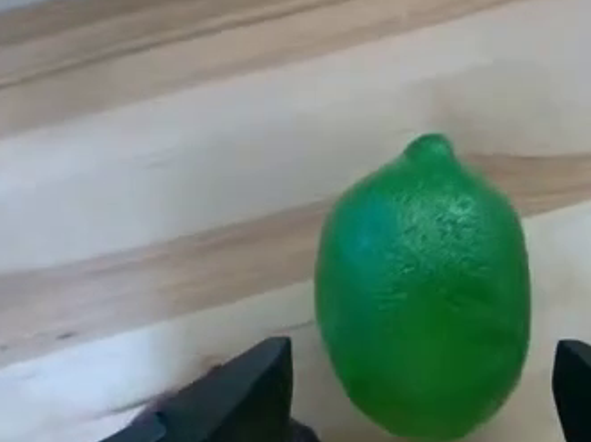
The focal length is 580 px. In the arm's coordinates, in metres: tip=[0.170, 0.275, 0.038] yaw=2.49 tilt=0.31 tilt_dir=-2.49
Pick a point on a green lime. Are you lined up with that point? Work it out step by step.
Green lime: pixel (422, 289)
Going straight down, the gripper lands at: (427, 357)
Gap right in the picture: about -0.002 m
Gap up in the picture: about 0.014 m
Picture right, in the arm's axes = (cos(yaw), sin(yaw)) = (cos(2.49), sin(2.49)) = (-0.795, 0.606)
Picture up, in the arm's axes = (-sin(yaw), cos(yaw)) = (-0.606, -0.795)
Move = gap right * picture right + gap up * picture up = -0.002 * (-0.795, 0.606) + 0.014 * (-0.606, -0.795) = (-0.007, -0.012) m
Goal = tip + move = (0.170, 0.275) + (-0.007, -0.012) = (0.163, 0.263) m
Distance to move = sqrt((-0.007)^2 + (-0.012)^2) = 0.014 m
Lined up (within 0.02 m)? 0.014 < 0.02, so yes
